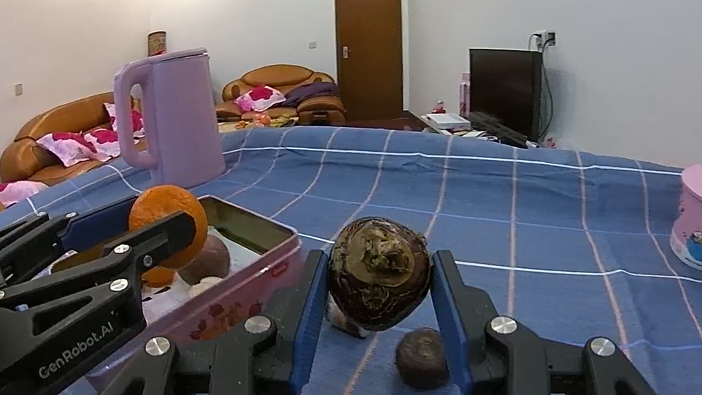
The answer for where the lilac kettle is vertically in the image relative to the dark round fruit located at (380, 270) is up.
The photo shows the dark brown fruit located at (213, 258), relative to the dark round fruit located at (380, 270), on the left.
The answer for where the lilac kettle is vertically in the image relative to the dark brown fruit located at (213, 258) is up.
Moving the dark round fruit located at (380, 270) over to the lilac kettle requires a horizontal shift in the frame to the left.
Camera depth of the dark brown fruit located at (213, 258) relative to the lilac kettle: closer.
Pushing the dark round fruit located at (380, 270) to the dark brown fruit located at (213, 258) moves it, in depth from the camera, farther
